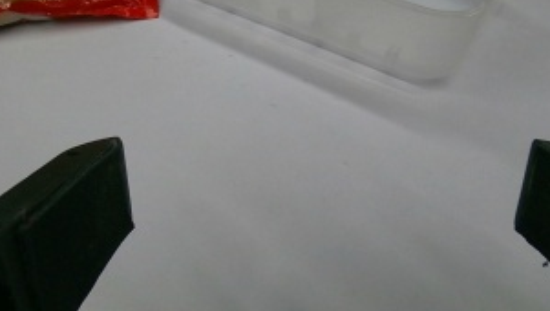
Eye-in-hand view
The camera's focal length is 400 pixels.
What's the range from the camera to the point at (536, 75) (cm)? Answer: 21.8
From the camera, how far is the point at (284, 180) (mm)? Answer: 186
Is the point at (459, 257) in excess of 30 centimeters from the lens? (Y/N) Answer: N
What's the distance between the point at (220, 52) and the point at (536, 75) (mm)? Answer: 187
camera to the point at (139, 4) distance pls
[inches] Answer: 10.9
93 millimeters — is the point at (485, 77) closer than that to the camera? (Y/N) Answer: N
